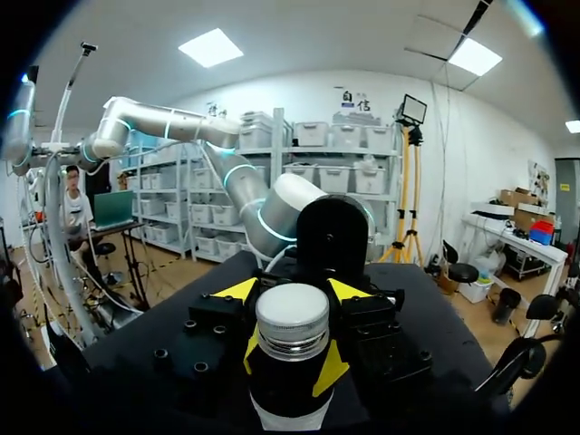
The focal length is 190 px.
The camera is separated from the cap at 293,318 by 8 cm.
Taking depth into account, the spot at 343,100 and the cap at 293,318 are 245 cm apart.
From the look of it, the spot at 343,100 is 197 cm from the camera.
